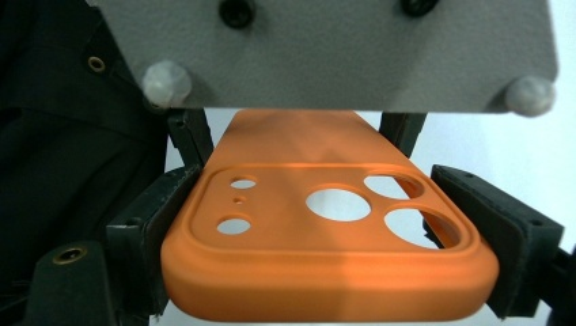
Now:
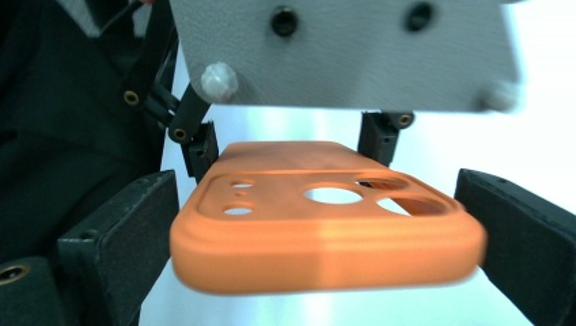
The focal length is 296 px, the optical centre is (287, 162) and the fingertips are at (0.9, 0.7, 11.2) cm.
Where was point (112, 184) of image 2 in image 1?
[122, 160]
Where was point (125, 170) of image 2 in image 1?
[135, 146]
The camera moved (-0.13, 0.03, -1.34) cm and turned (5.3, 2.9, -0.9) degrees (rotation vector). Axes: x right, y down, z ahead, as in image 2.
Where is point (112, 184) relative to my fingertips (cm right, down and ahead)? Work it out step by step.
Same point in image 1: (122, 160)
Lens distortion: small, but there's too little parallax to triangulate reliably
Estimated depth ~ 26.4 cm
Right of the camera ~ -15.8 cm
Down from the camera ~ 1.9 cm
Offset = (right, down, depth) - fingertips = (-15.8, 1.9, 26.4) - (0.9, 0.7, 11.2) = (-16.7, 1.2, 15.2) cm
Would the fingertips close on that exact spot? no
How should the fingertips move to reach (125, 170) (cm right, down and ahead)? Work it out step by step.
Same point in image 1: (135, 146)
Lens distortion: small
Corrected for the turn = (135, 146) rotated by (-5.3, -2.9, 0.9) degrees = (116, 171)
Parallax in x = 116 - 125 = -9 px, too small to triangulate
Estimated depth ~ 27.2 cm
Right of the camera = (x - centre x) * depth / focal length = (125 - 287) * 27.2 / 296 = -14.9 cm
Down from the camera = (y - centre y) * depth / focal length = (170 - 162) * 27.2 / 296 = 0.7 cm
Offset = (right, down, depth) - fingertips = (-14.9, 0.7, 27.2) - (0.9, 0.7, 11.2) = (-15.8, 0.0, 16.0) cm
Would the fingertips close on that exact spot? no
